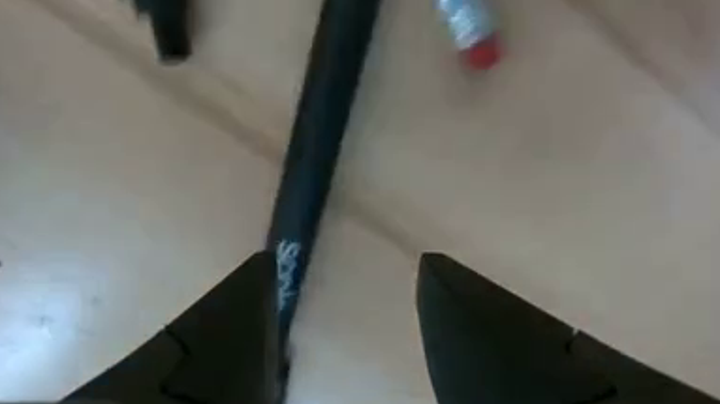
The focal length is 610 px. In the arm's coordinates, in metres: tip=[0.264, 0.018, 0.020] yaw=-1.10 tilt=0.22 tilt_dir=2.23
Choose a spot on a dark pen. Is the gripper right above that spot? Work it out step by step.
Dark pen: at (320, 168)
Spot straight below the gripper: (364, 224)
Gap right in the image ≈ -0.008 m
Gap up in the image ≈ 0.014 m
Image right, in the arm's axes = (cos(yaw), sin(yaw)) = (cos(-1.10), sin(-1.10)) = (0.454, -0.891)
Image up, in the arm's axes = (-sin(yaw), cos(yaw)) = (0.891, 0.454)
Move = gap right × image right + gap up × image up = -0.008 × (0.454, -0.891) + 0.014 × (0.891, 0.454) = (0.009, 0.013) m
New position = tip + move = (0.264, 0.018) + (0.009, 0.013) = (0.273, 0.031) m
Distance to move = √(0.009² + 0.013²) = 0.016 m
Lined up (within 0.02 m)? 0.016 < 0.02, so yes
